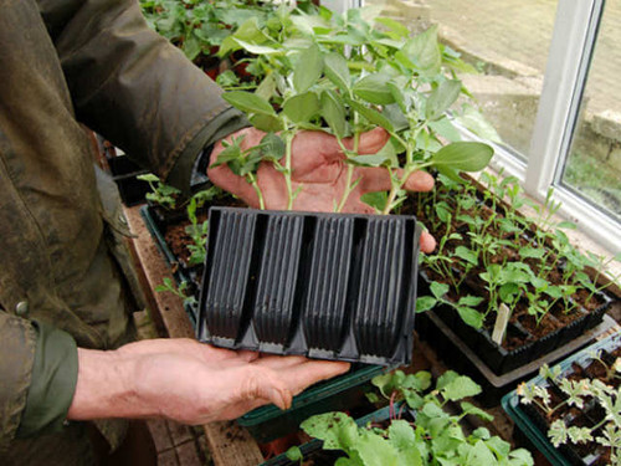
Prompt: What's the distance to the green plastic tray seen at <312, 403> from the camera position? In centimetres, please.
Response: 67.2 centimetres.

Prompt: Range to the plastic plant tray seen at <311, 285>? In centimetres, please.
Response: 61.1 centimetres.

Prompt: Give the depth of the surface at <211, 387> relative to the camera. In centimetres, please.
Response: 55.8 centimetres.

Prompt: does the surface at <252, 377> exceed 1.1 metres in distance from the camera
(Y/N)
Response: N.

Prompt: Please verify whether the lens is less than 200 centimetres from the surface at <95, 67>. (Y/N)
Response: Y.

